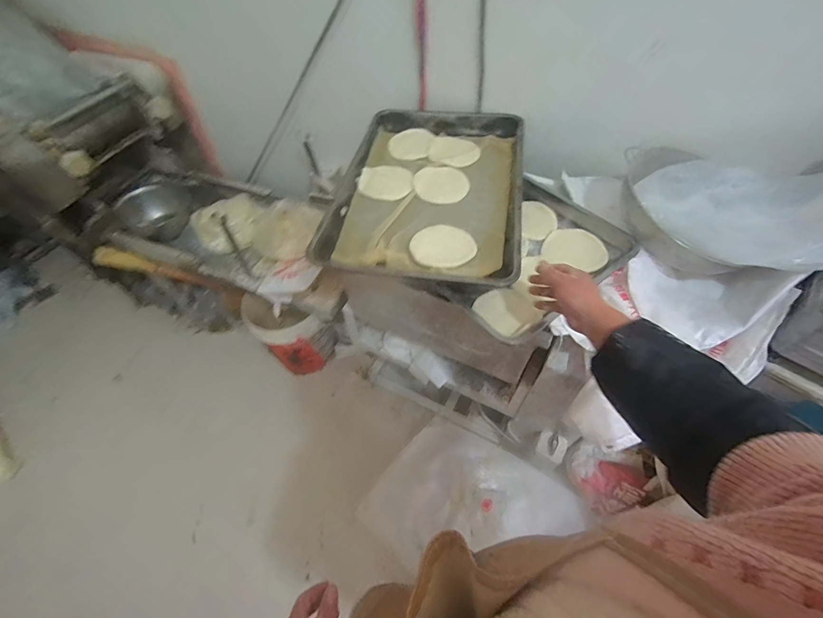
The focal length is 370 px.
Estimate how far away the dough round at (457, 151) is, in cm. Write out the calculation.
Endpoints: (429, 146), (480, 156)
Actual span ≈ 12.9 cm
Span in pixels = √((480 − 429)² + (156 − 146)²) = 52 px
Distance from the camera = focal length × actual span / span in pixels = 370 × 12.9 / 52 = 91.8 cm
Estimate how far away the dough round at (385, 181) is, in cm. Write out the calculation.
Endpoints: (357, 183), (412, 183)
Actual span ≈ 12.9 cm
Span in pixels = 412 − 357 = 55 px
Distance from the camera = focal length × actual span / span in pixels = 370 × 12.9 / 55 = 86.8 cm
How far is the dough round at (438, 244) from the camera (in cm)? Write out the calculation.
Endpoints: (408, 247), (477, 247)
Actual span ≈ 13.4 cm
Span in pixels = 477 − 408 = 69 px
Distance from the camera = focal length × actual span / span in pixels = 370 × 13.4 / 69 = 71.9 cm
